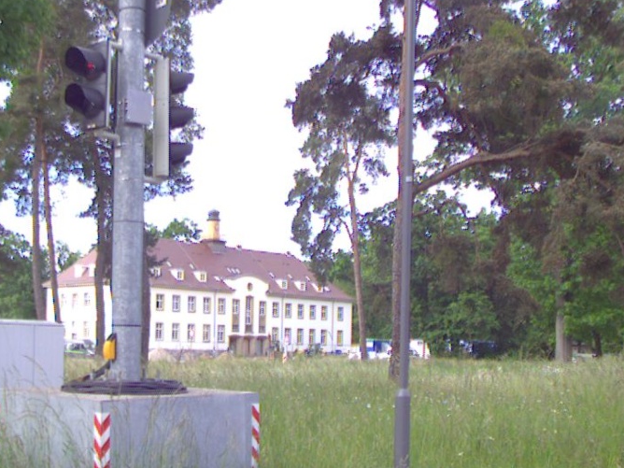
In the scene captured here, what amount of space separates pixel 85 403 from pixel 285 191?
65768mm

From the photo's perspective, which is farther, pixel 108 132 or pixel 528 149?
pixel 528 149

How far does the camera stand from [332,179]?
72.7 m

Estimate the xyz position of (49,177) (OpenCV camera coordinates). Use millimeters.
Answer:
(-16786, -3503, 58173)

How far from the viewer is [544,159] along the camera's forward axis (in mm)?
21844

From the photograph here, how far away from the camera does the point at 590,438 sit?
8.98 metres

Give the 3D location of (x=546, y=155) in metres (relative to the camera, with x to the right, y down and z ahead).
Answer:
(4.78, -1.52, 20.44)

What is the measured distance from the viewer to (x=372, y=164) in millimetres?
76579

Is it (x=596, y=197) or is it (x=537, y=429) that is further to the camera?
(x=596, y=197)

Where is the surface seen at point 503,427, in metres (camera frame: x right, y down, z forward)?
(1.88, 1.85, 9.35)

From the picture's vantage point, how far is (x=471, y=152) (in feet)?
68.5

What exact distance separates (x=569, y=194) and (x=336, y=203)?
2147 inches

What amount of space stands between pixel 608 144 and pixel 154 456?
1376 centimetres

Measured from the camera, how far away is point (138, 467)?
556cm

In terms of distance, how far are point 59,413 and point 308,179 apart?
214 ft

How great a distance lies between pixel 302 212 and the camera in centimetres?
7150

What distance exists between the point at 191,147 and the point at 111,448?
7.69 feet

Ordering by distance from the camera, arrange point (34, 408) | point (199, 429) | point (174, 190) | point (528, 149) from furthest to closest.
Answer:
1. point (174, 190)
2. point (528, 149)
3. point (199, 429)
4. point (34, 408)

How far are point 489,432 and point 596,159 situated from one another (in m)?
10.4

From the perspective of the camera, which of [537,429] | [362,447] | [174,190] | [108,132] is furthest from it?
[174,190]

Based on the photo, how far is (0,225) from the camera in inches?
2253

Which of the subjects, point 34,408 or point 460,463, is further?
point 460,463

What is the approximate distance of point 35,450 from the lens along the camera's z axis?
5796 mm
